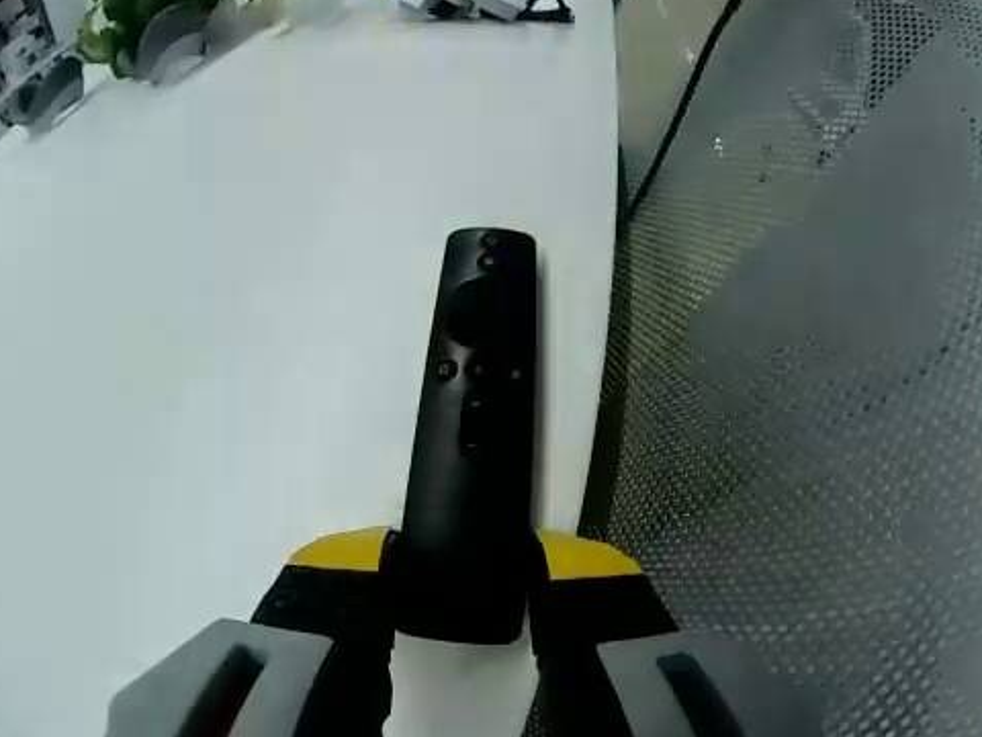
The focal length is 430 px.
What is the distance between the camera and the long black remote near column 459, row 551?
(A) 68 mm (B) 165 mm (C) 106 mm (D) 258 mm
C
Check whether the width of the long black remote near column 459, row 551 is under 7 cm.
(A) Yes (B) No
A
